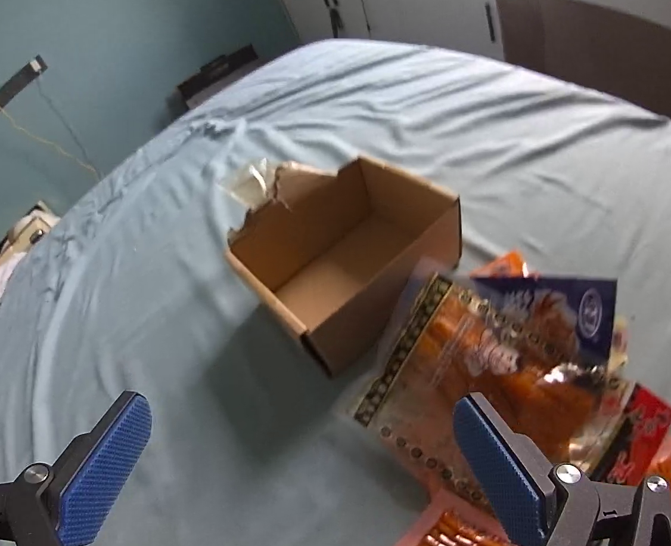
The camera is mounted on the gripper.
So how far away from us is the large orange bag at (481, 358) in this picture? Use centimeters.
~22.5 centimeters

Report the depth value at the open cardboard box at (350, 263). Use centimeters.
~39.7 centimeters

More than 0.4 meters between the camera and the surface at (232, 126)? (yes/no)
yes

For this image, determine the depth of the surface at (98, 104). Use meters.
~1.383 meters

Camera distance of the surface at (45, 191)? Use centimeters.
~138.9 centimeters

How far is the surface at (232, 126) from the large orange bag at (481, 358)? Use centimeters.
~69.9 centimeters

